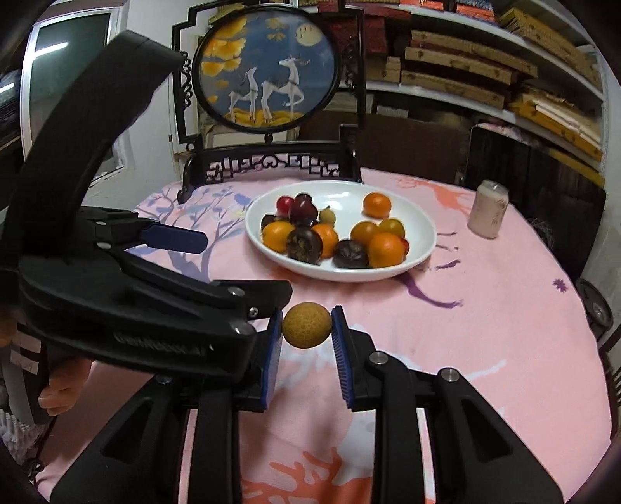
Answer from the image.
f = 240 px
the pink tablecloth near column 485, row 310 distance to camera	20 centimetres.
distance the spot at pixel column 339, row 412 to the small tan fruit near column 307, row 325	9 centimetres.
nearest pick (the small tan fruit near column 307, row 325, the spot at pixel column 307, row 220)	The small tan fruit near column 307, row 325.
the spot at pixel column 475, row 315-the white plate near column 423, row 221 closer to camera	The spot at pixel column 475, row 315.
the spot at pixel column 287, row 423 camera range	13 centimetres.
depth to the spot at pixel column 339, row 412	14 centimetres.
